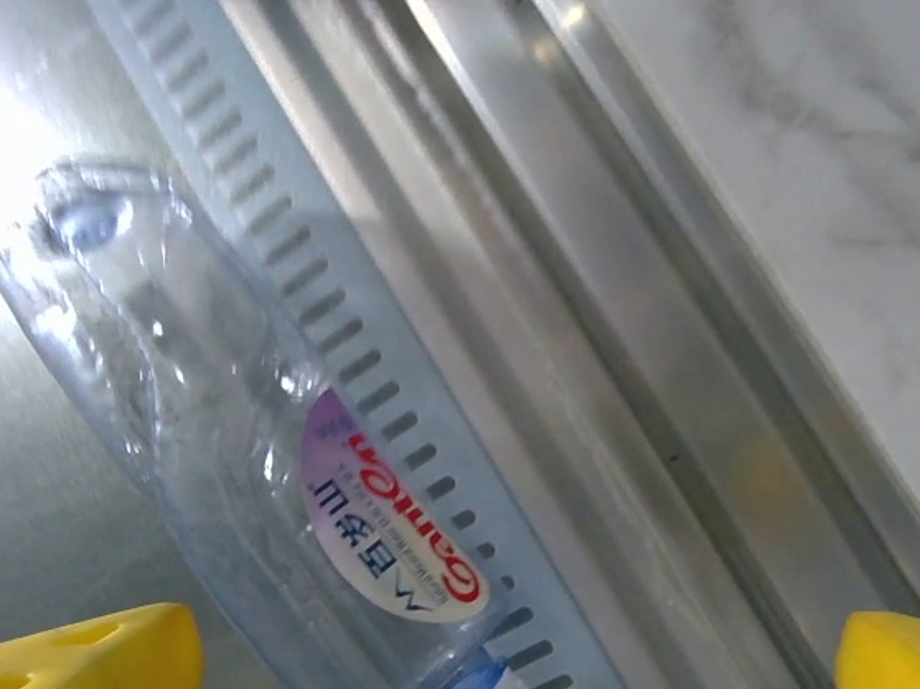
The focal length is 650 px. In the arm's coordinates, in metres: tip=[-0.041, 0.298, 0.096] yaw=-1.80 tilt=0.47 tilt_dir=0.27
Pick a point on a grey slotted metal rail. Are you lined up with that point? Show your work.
Grey slotted metal rail: pixel (319, 274)
Where the gripper would land: (598, 515)
Gap right in the picture ≈ -0.084 m
Gap up in the picture ≈ 0.070 m
Picture right, in the arm's axes = (cos(yaw), sin(yaw)) = (cos(-1.80), sin(-1.80)) = (-0.227, -0.974)
Picture up, in the arm's axes = (-sin(yaw), cos(yaw)) = (0.974, -0.227)
Move = gap right * picture right + gap up * picture up = -0.084 * (-0.227, -0.974) + 0.070 * (0.974, -0.227) = (0.087, 0.066) m
Target = tip + move = (-0.041, 0.298) + (0.087, 0.066) = (0.046, 0.364) m
Length of the move = sqrt(0.087^2 + 0.066^2) = 0.109 m
Lined up (within 0.02 m)? 0.109 >= 0.02, so no
